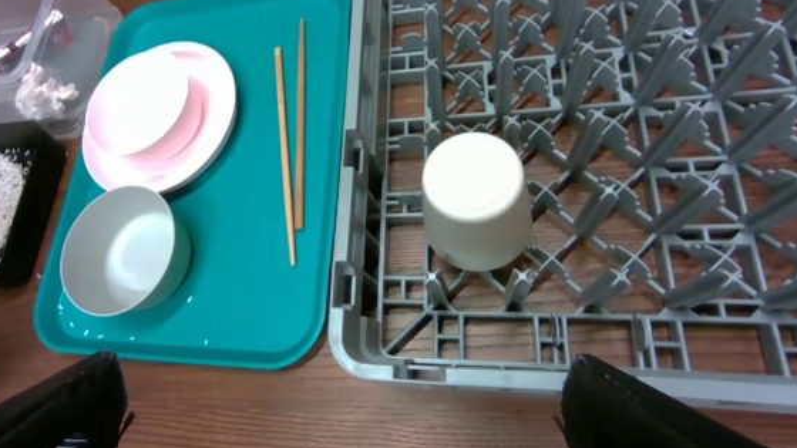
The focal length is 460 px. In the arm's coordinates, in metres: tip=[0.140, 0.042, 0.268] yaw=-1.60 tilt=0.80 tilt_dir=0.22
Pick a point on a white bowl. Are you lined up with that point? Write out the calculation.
White bowl: pixel (125, 253)
Spot straight below the gripper: (421, 375)
Error right in the image ≈ -0.294 m
Error up in the image ≈ 0.109 m
Image right, in the arm's axes = (cos(yaw), sin(yaw)) = (cos(-1.60), sin(-1.60)) = (-0.029, -1.000)
Image up, in the arm's axes = (-sin(yaw), cos(yaw)) = (1.000, -0.029)
Move = error right · image right + error up · image up = -0.294 · (-0.029, -1.000) + 0.109 · (1.000, -0.029) = (0.118, 0.291) m
Goal = tip + move = (0.140, 0.042) + (0.118, 0.291) = (0.258, 0.333) m
Length of the move = √(0.118² + 0.291²) = 0.314 m
Lined up (within 0.02 m)? 0.314 ≥ 0.02, so no
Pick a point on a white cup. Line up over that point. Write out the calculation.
White cup: pixel (477, 215)
Spot straight below the gripper: (421, 375)
Error right in the image ≈ 0.037 m
Error up in the image ≈ 0.083 m
Image right, in the arm's axes = (cos(yaw), sin(yaw)) = (cos(-1.60), sin(-1.60)) = (-0.029, -1.000)
Image up, in the arm's axes = (-sin(yaw), cos(yaw)) = (1.000, -0.029)
Move = error right · image right + error up · image up = 0.037 · (-0.029, -1.000) + 0.083 · (1.000, -0.029) = (0.082, -0.039) m
Goal = tip + move = (0.140, 0.042) + (0.082, -0.039) = (0.222, 0.003) m
Length of the move = √(0.082² + (-0.039)²) = 0.091 m
Lined up before moving (within 0.02 m)? 0.091 ≥ 0.02, so no
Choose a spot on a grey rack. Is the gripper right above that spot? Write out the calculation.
Grey rack: pixel (609, 59)
Spot straight below the gripper: (421, 375)
Error right in the image ≈ 0.158 m
Error up in the image ≈ 0.246 m
Image right, in the arm's axes = (cos(yaw), sin(yaw)) = (cos(-1.60), sin(-1.60)) = (-0.029, -1.000)
Image up, in the arm's axes = (-sin(yaw), cos(yaw)) = (1.000, -0.029)
Move = error right · image right + error up · image up = 0.158 · (-0.029, -1.000) + 0.246 · (1.000, -0.029) = (0.241, -0.165) m
Goal = tip + move = (0.140, 0.042) + (0.241, -0.165) = (0.381, -0.123) m
Length of the move = √(0.241² + (-0.165)²) = 0.292 m
Lined up (within 0.02 m)? 0.292 ≥ 0.02, so no
